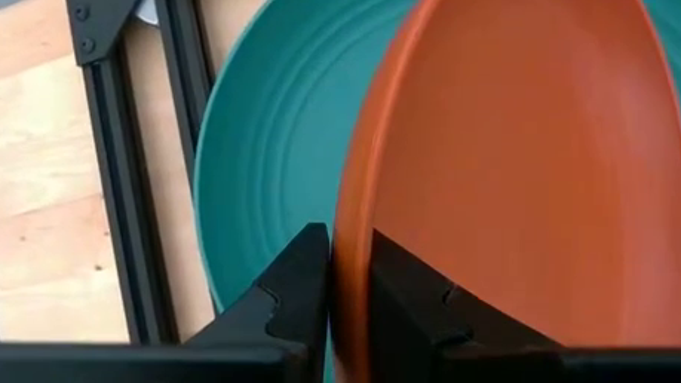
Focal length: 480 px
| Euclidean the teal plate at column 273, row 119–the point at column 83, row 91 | 138mm |
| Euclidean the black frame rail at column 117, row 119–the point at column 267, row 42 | 106mm |
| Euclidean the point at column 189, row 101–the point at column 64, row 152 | 101mm |
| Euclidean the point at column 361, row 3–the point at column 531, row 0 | 105mm |
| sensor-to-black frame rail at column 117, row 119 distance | 266mm |
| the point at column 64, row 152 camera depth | 291mm |
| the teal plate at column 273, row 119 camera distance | 244mm |
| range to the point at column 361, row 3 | 231mm |
